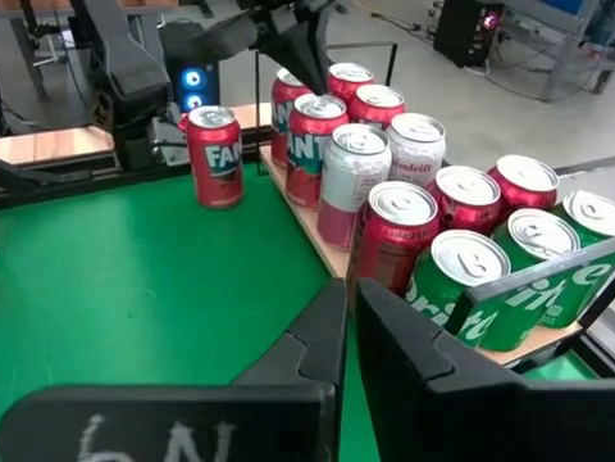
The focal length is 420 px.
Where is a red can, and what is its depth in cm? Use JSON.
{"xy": [213, 127], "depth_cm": 47.8}
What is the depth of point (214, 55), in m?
0.311
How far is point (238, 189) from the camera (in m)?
0.549
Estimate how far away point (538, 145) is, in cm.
245.7
